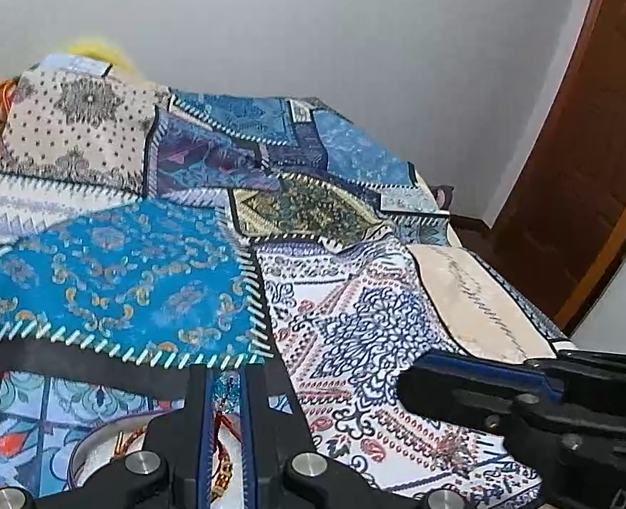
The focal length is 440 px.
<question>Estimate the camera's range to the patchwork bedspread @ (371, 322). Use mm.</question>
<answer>Approximately 334 millimeters</answer>
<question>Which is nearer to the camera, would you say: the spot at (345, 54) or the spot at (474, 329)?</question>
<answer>The spot at (474, 329)</answer>
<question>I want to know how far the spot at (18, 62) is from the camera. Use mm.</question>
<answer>Approximately 1119 millimeters</answer>
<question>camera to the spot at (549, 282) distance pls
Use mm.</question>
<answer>Approximately 1893 millimeters</answer>
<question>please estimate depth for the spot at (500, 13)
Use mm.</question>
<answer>Approximately 1673 millimeters</answer>
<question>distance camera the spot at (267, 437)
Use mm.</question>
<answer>Approximately 87 millimeters</answer>
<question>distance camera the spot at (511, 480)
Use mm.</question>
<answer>Approximately 236 millimeters</answer>
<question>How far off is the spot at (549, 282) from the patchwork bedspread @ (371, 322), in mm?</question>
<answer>Approximately 1910 millimeters</answer>
